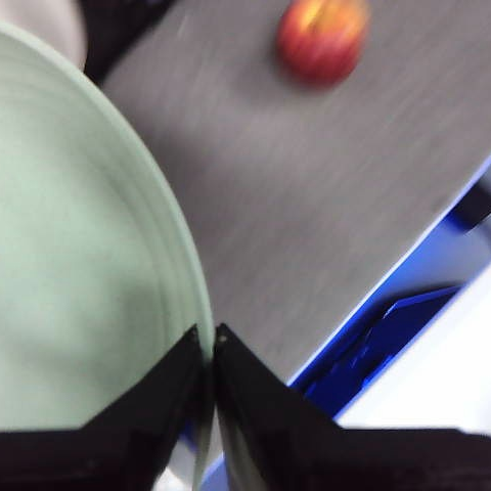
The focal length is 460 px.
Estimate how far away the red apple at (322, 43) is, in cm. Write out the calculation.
Physical size: about 7.4 cm
Endpoints: (275, 43), (362, 43)
Apparent size = 362 - 275 = 87 px
Depth = focal length * physical size / apparent size = 460 * 7.4 / 87 = 39.1 cm
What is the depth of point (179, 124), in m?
0.454
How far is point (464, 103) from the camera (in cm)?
41.2
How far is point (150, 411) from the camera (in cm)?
8.4
